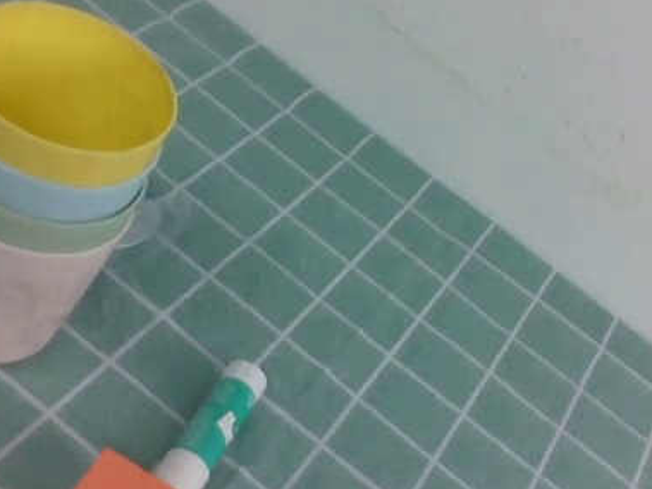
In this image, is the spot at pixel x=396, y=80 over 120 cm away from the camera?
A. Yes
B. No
B
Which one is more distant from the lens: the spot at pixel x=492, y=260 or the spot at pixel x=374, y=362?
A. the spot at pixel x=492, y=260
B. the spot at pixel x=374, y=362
A
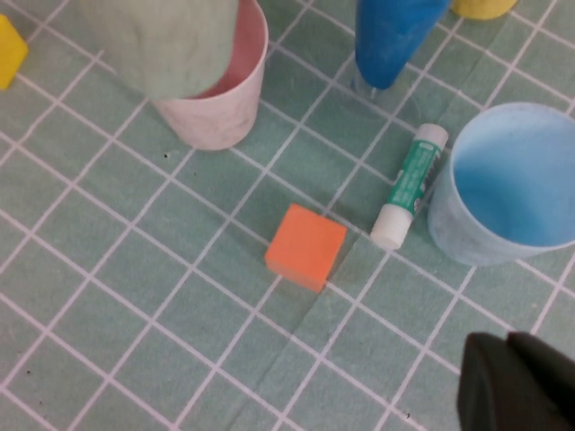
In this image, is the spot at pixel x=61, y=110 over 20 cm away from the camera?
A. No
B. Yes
B
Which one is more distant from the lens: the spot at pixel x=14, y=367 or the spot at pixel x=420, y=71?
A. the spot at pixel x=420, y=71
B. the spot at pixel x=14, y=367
A
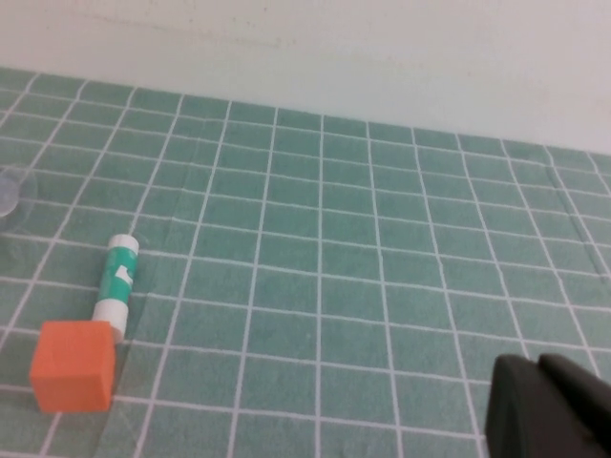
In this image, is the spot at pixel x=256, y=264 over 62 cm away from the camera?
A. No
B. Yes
A
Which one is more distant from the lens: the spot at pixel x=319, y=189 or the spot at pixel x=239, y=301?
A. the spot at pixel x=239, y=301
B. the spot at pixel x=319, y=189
B
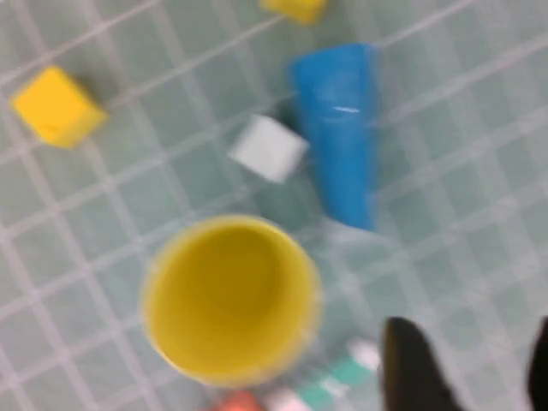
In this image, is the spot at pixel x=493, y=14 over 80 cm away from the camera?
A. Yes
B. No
B
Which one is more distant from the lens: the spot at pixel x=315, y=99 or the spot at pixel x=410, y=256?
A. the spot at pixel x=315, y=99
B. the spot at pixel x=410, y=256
B
